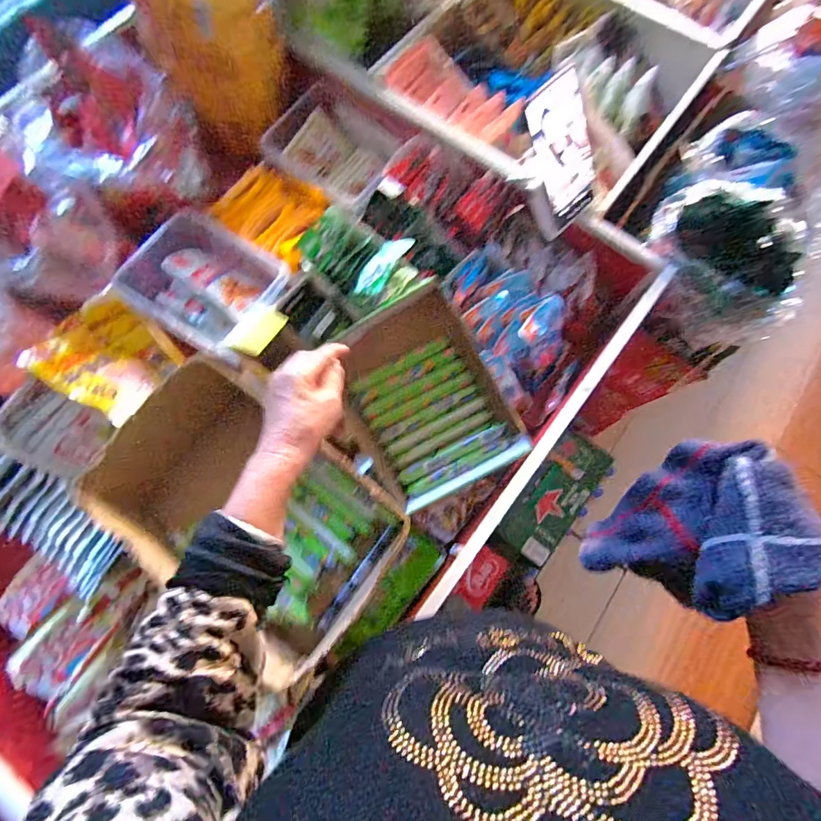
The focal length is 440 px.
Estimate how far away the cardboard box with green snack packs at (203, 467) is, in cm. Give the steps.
Opposite edges: (137, 411), (357, 619)
Actual size ~ 35.4 cm
Size in the image = sqrt((357 - 137)**2 + (619 - 411)**2) = 303 px
Depth = focal length * actual size / size in the image = 440 * 35.4 / 303 = 51.4 cm
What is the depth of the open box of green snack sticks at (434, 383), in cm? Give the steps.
Opposite edges: (371, 313), (473, 484)
Actual size ~ 25.9 cm
Size in the image = sqrt((473 - 371)**2 + (484 - 313)**2) = 199 px
Depth = focal length * actual size / size in the image = 440 * 25.9 / 199 = 57.3 cm
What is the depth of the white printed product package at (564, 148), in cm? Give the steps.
Opposite edges: (548, 79), (573, 218)
Actual size ~ 17.7 cm
Size in the image = sqrt((573 - 548)**2 + (218 - 79)**2) = 141 px
Depth = focal length * actual size / size in the image = 440 * 17.7 / 141 = 55.2 cm
